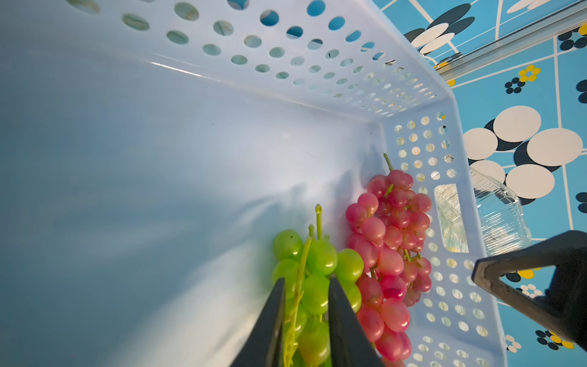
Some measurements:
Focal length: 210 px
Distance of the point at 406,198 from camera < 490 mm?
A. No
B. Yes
B. Yes
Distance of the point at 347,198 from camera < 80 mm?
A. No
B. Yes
A. No
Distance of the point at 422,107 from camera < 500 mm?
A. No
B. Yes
B. Yes
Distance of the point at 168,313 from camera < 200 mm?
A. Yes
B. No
A. Yes
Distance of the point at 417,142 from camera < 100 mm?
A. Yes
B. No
B. No
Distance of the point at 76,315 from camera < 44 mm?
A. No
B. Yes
A. No
